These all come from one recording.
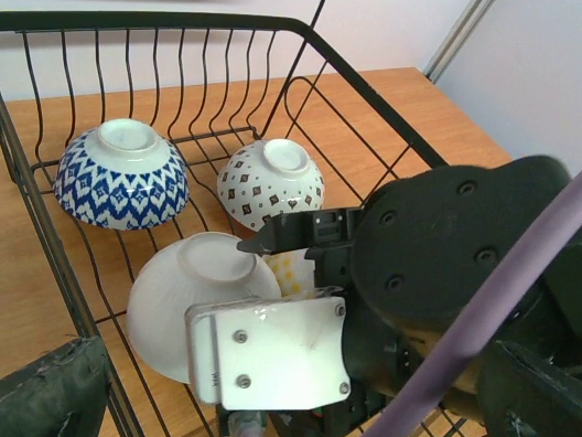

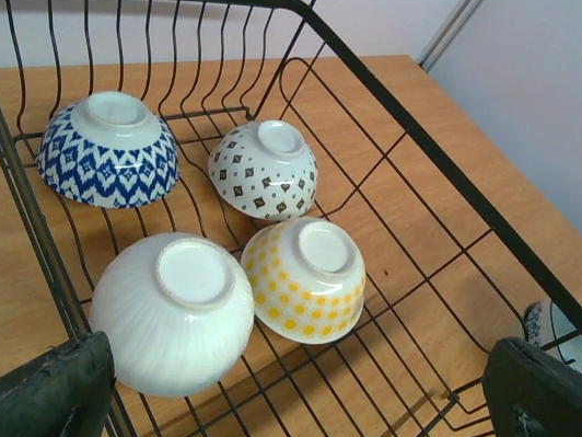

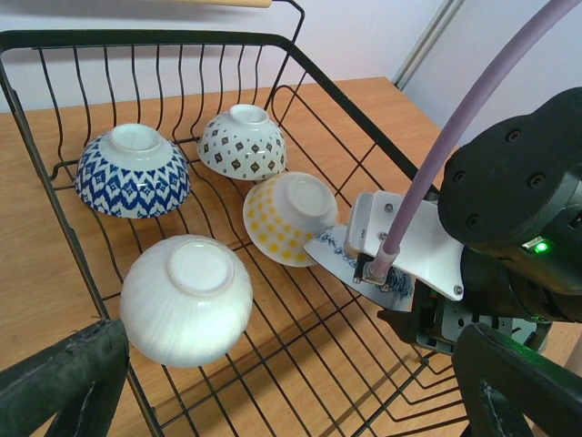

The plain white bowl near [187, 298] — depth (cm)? 26.9 cm
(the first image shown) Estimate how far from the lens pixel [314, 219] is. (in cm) 24.3 cm
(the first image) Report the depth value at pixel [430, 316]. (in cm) 11.6 cm
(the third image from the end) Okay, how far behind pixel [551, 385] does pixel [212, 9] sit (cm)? 43.1 cm
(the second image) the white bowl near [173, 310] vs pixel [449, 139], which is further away pixel [449, 139]
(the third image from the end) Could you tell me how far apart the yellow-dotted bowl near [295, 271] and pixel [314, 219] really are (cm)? 12.0 cm
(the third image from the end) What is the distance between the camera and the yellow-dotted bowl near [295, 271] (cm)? 35.5 cm
